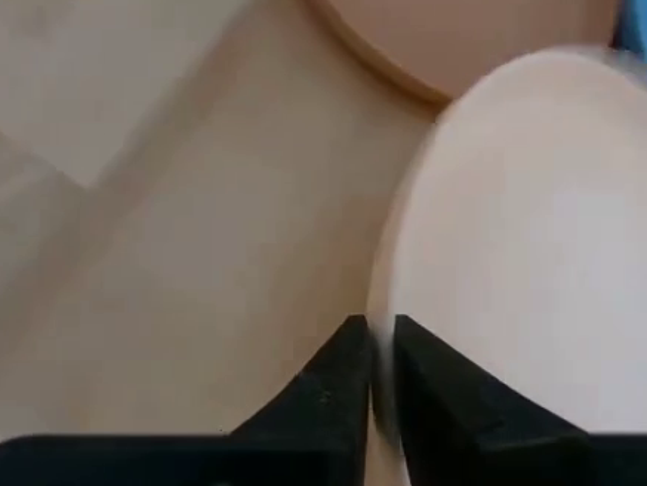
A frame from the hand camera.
Distance from the fingertips to the tan plate seen at column 434, row 31: 6.4 in.
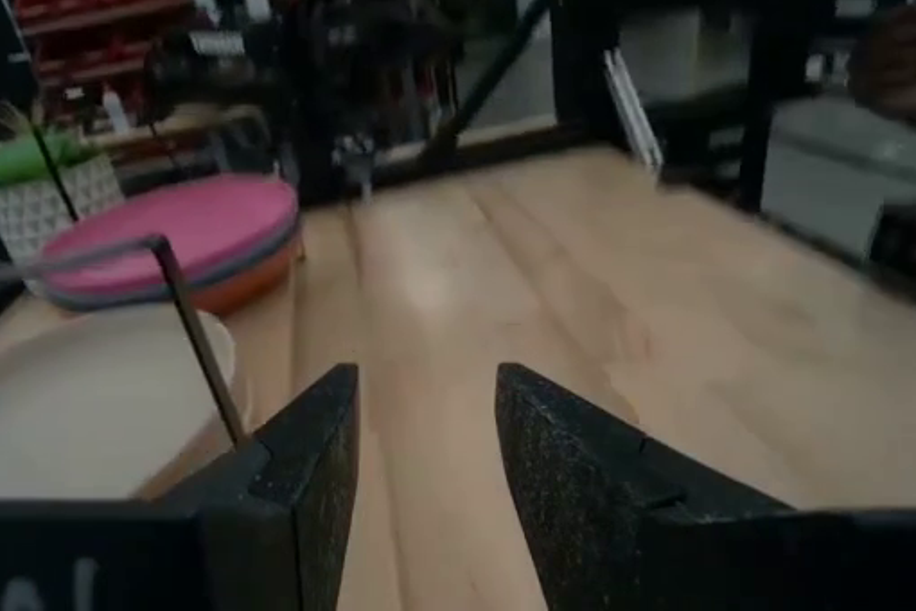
Distance from the fingertips to the tan plate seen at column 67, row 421: 10.9 in.
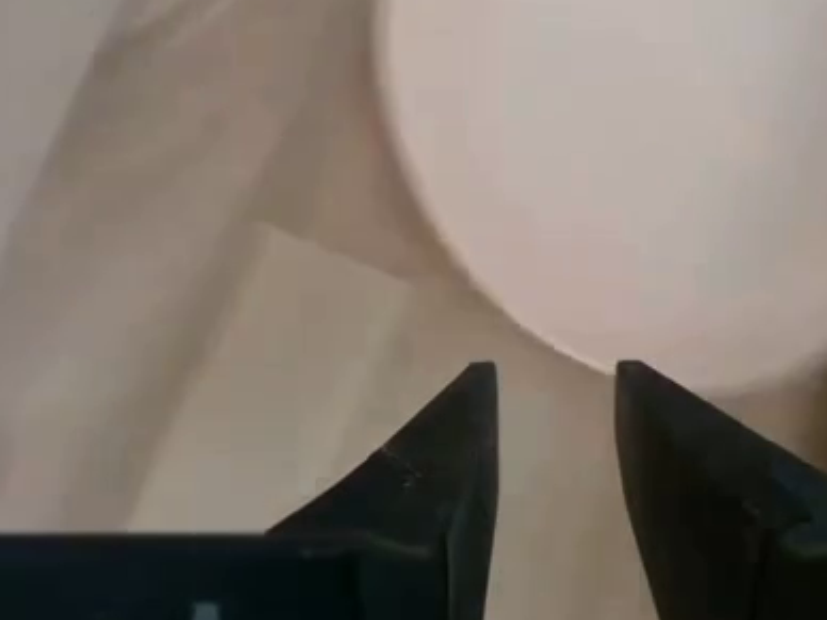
Distance from the fingertips to the tan plate seen at column 676, row 43: 5.1 in.
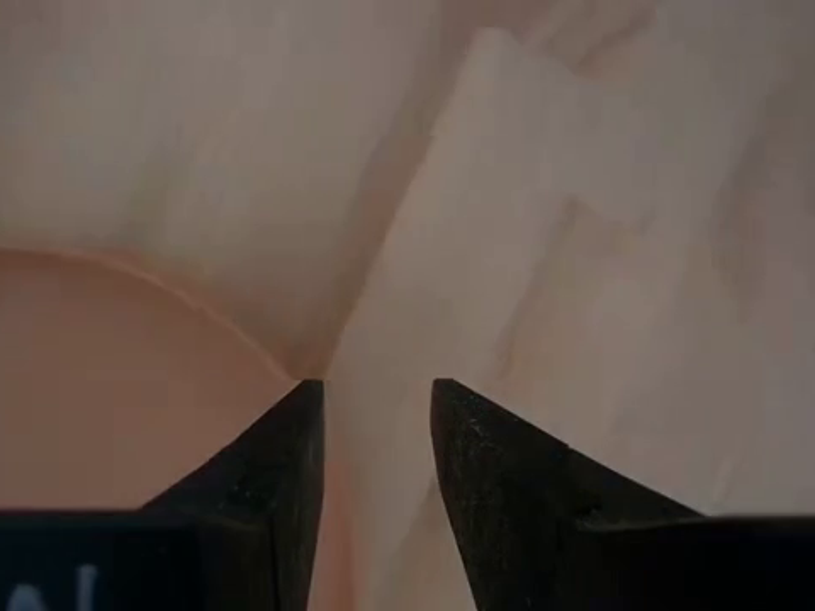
Distance from the fingertips to the tan plate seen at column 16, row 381: 4.8 in.
